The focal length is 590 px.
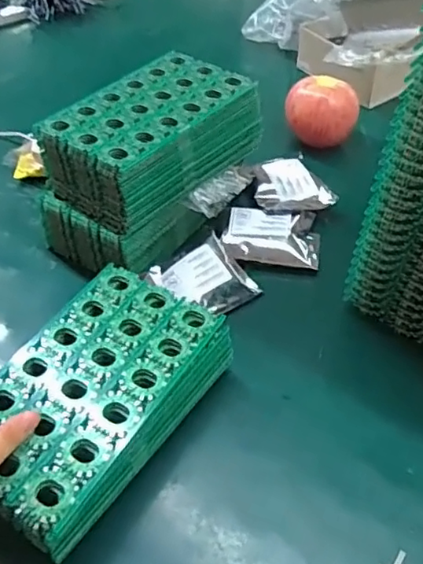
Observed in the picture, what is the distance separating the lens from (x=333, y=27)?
2.903 ft

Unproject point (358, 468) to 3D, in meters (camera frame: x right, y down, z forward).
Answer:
(0.115, 0.146, 0.462)

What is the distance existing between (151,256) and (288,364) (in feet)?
0.58

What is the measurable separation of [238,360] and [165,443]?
0.10 meters

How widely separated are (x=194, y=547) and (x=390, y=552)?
138mm

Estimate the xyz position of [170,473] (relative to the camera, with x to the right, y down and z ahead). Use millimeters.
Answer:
(-31, 144, 451)

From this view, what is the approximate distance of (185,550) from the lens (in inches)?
16.41

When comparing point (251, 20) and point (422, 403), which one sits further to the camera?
point (251, 20)

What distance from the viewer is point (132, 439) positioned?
426 mm

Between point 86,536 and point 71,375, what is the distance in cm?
11.3

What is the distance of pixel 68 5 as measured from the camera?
3.439 ft

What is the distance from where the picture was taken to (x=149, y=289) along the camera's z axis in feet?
1.69

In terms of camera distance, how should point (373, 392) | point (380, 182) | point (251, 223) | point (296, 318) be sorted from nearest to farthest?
point (380, 182), point (373, 392), point (296, 318), point (251, 223)

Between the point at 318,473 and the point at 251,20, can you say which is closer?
the point at 318,473

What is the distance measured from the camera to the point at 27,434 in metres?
0.41

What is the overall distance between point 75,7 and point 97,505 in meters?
0.93

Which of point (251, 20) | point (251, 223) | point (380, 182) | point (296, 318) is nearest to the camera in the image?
point (380, 182)

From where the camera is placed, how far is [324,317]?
0.56 meters

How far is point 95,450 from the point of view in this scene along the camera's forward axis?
1.355 feet

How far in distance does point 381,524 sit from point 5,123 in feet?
2.43

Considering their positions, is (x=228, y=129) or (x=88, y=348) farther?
(x=228, y=129)

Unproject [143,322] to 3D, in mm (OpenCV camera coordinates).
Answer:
(-56, 33, 489)

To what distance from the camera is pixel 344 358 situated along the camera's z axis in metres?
0.53
